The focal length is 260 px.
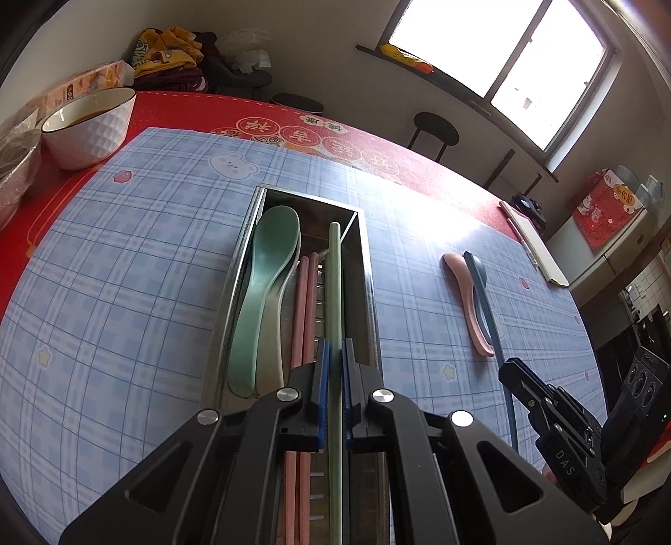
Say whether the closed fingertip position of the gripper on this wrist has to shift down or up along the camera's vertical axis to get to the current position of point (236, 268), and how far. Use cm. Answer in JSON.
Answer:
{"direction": "up", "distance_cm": 4.1}

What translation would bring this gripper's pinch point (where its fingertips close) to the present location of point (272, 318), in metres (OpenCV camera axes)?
(-0.038, -0.010, 0.026)

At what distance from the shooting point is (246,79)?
2.238 feet

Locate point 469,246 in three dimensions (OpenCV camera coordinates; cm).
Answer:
(20.5, -4.8, 35.0)

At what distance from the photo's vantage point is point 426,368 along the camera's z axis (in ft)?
0.65

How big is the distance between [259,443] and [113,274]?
184mm

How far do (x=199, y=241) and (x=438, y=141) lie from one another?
51.56 inches

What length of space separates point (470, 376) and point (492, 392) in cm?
3.8

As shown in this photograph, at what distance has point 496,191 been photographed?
1349mm

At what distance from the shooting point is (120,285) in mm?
144

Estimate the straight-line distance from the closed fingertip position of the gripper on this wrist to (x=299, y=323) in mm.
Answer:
52

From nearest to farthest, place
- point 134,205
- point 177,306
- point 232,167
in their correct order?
point 177,306, point 134,205, point 232,167

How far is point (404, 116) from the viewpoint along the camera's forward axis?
1037mm

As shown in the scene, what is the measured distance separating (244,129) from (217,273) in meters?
0.28

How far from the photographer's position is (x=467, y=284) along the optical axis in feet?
0.87

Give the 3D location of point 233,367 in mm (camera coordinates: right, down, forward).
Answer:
(-58, 52, 136)

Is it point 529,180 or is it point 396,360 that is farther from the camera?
point 529,180

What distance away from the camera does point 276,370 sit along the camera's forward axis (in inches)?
5.55

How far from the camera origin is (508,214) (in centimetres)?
53.0

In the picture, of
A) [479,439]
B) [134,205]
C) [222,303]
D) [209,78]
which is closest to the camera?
[479,439]

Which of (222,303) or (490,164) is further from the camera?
(490,164)

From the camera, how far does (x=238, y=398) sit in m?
0.14

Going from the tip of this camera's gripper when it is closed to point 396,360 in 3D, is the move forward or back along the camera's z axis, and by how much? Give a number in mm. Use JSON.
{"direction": "forward", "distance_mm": 63}

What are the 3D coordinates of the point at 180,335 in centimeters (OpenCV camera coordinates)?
(-10.1, 3.7, 14.6)

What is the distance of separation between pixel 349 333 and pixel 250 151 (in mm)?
267

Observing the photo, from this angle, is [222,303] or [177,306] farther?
[177,306]

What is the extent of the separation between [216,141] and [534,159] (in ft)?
5.71
